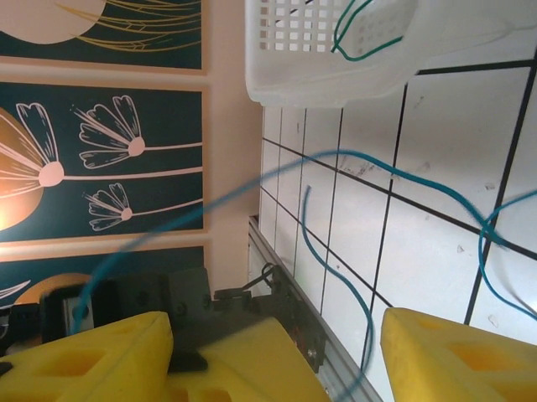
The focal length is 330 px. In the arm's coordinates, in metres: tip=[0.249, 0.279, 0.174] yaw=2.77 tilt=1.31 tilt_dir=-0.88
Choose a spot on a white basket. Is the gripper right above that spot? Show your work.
White basket: at (294, 70)
Going straight down, the gripper lands: right of the image
Error right in the image ≈ -0.214 m
Error up in the image ≈ 0.172 m
Image right, in the arm's axes = (cos(yaw), sin(yaw)) = (cos(2.77), sin(2.77)) = (-0.932, 0.363)
Image up, in the arm's axes = (-sin(yaw), cos(yaw)) = (-0.363, -0.932)
Move = error right × image right + error up × image up = -0.214 × (-0.932, 0.363) + 0.172 × (-0.363, -0.932) = (0.137, -0.238) m
Target = tip + move = (0.249, 0.279) + (0.137, -0.238) = (0.386, 0.041) m
Distance to move = √(0.137² + (-0.238)²) = 0.275 m
Lined up (within 0.02 m)? 0.275 ≥ 0.02, so no
